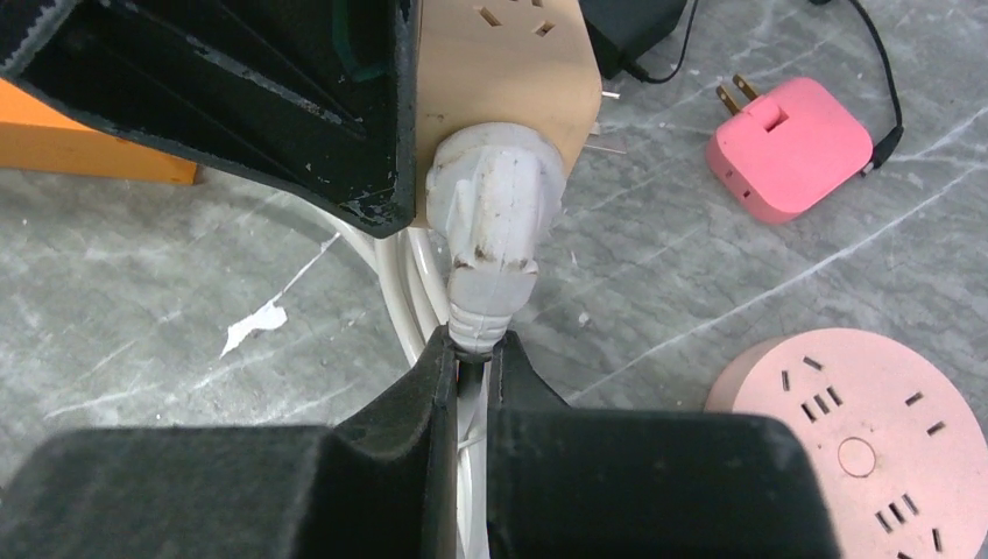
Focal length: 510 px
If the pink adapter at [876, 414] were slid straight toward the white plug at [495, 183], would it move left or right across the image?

Left.

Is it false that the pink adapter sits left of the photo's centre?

Yes.

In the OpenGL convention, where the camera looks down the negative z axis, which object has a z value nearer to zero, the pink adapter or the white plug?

The white plug.

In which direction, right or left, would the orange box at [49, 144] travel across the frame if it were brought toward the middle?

Right.

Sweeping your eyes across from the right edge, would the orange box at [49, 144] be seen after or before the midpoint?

After.

